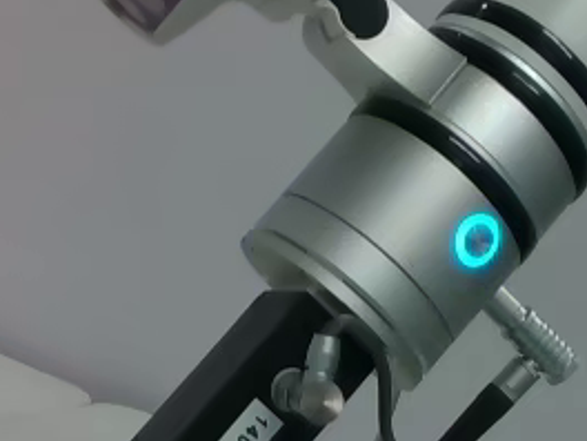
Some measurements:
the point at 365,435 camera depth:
34.4 inches
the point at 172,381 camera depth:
36.1 inches
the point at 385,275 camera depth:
14.6 inches
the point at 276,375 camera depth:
14.9 inches
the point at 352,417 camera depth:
34.6 inches
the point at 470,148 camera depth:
14.9 inches
